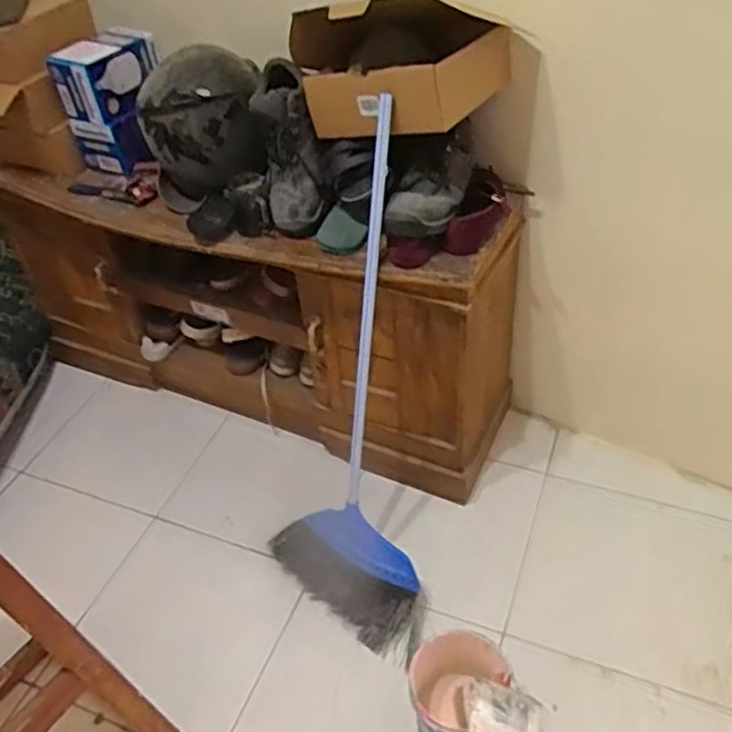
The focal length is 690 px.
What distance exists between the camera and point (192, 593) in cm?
145.3

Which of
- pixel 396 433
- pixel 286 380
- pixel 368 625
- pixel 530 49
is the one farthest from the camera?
pixel 286 380

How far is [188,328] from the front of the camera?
1613mm

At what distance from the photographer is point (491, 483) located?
1.503 m

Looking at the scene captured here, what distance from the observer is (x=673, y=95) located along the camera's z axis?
161.6cm

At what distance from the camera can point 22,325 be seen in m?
1.710

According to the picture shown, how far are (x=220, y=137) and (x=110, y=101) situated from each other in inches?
9.45

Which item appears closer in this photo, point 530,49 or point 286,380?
point 530,49

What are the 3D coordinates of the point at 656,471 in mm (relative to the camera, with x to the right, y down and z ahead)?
(628, 227, 1500)

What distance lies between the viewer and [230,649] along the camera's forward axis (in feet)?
4.887

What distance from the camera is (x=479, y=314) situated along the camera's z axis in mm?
1248

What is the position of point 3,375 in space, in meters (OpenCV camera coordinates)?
(-0.847, 0.021, 1.620)

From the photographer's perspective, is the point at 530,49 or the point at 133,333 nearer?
the point at 530,49

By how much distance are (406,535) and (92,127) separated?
102.9 cm

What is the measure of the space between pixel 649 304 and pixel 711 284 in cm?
12.9

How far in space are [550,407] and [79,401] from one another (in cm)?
112.5

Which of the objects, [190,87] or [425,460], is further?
[425,460]

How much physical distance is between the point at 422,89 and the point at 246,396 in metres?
0.879

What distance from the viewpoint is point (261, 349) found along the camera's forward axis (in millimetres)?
1553

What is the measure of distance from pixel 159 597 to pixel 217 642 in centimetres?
16.8

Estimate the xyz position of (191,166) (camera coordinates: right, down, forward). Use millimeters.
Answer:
(-323, -370, 1286)

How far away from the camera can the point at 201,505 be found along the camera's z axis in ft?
5.150

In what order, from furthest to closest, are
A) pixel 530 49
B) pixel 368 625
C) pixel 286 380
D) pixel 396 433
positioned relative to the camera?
pixel 286 380 → pixel 396 433 → pixel 368 625 → pixel 530 49
